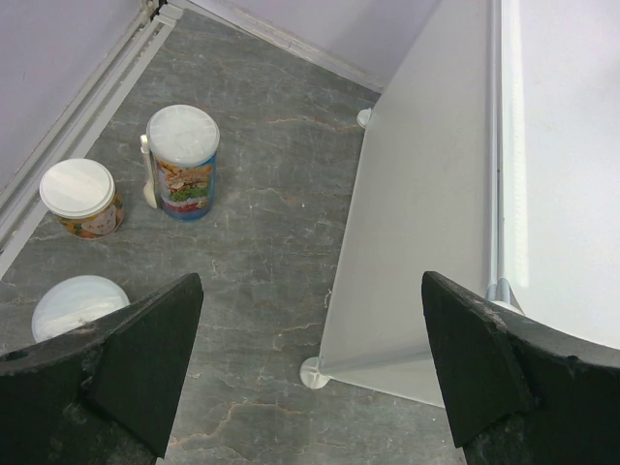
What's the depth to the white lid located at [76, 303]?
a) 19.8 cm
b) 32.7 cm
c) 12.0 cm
b) 32.7 cm

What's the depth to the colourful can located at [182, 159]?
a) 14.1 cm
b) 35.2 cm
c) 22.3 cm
b) 35.2 cm

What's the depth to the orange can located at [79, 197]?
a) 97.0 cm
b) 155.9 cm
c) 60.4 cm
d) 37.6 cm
d) 37.6 cm

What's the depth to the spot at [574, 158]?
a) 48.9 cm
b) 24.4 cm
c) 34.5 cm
b) 24.4 cm

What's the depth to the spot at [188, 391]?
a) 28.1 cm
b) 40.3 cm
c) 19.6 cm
b) 40.3 cm

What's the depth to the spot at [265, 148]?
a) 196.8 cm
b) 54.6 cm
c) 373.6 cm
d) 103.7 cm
b) 54.6 cm

